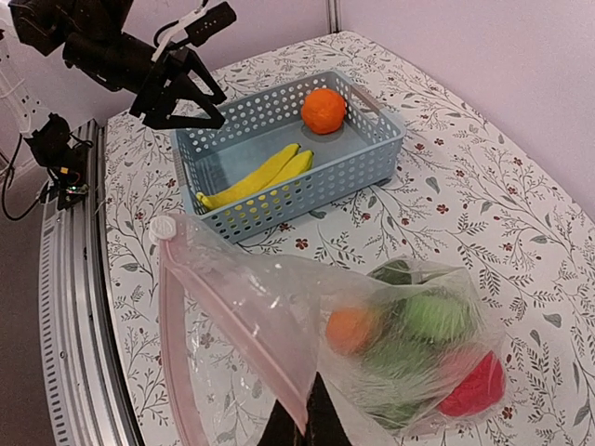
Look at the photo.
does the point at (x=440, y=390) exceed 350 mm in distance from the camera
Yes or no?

No.

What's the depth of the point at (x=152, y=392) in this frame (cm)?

Approx. 30.8 cm.

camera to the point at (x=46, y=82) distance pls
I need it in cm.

Approx. 55.8 cm.

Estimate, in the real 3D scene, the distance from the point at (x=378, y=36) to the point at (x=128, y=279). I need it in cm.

Approx. 77.0 cm.

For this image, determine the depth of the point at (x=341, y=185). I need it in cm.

Approx. 40.9 cm.

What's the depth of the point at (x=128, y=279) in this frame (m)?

Approx. 0.402 m.

